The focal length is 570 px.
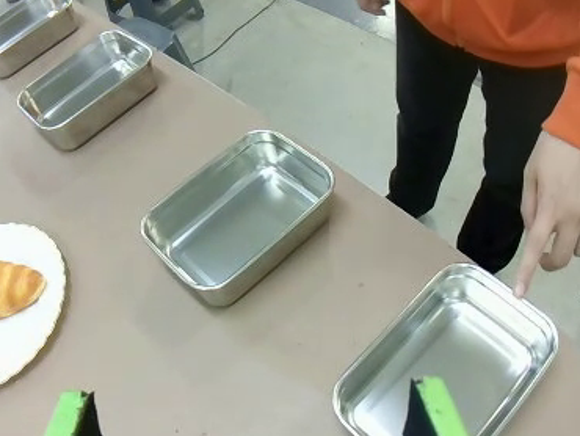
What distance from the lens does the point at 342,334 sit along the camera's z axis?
20.68 inches

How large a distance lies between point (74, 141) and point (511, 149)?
0.79m

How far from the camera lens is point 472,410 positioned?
1.535 feet

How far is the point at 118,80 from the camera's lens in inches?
30.83

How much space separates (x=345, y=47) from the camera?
7.043 ft

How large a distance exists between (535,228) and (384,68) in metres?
1.68

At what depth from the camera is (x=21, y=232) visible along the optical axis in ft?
2.07

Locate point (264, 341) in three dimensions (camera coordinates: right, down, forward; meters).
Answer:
(-0.024, 0.117, 0.531)

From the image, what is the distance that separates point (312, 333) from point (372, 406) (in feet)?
0.30

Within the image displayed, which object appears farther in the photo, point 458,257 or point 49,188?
point 49,188

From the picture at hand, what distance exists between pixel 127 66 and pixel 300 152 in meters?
0.35

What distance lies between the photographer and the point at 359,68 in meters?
2.07

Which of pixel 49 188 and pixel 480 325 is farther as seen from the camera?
pixel 49 188

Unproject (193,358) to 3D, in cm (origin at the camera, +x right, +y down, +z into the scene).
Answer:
(-9.2, 13.5, 52.9)

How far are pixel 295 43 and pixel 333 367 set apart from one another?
1.89 m

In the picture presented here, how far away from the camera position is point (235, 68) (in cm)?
216.3

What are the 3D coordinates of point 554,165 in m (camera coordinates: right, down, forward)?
(0.232, -0.047, 0.459)

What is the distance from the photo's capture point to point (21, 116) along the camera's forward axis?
2.560ft

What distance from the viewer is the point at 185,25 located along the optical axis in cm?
238.2

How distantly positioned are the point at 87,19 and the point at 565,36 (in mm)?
775

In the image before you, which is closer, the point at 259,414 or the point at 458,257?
the point at 259,414

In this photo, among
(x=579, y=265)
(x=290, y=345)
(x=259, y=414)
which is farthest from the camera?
(x=579, y=265)

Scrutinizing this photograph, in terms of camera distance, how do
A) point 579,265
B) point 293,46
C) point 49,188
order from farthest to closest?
1. point 293,46
2. point 579,265
3. point 49,188
